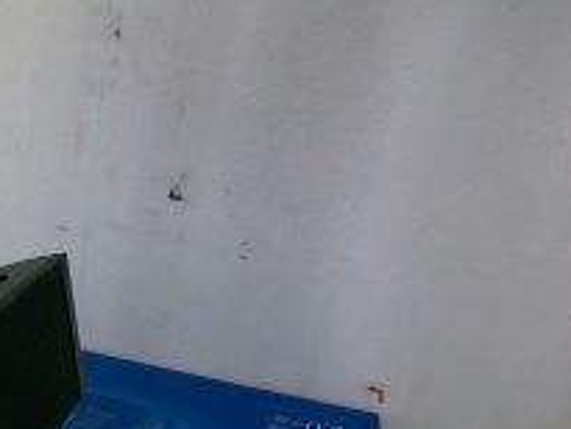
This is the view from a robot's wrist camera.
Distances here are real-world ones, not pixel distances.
- point-to-point distance point (129, 71)–point (157, 260): 0.09 metres.
- point-to-point distance point (463, 193)–point (137, 391): 0.17 metres.
- point-to-point distance point (12, 118)–point (112, 101): 0.05 metres.
- point (129, 71) range from camera: 0.28 metres.
